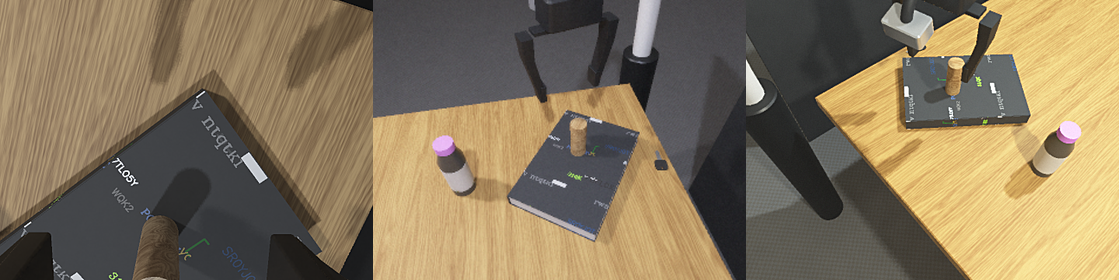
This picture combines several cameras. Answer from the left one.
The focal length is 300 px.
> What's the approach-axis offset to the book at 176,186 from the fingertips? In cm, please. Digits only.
10
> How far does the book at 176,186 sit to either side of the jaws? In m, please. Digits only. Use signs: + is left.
-0.01
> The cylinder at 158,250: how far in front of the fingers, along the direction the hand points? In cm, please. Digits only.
6
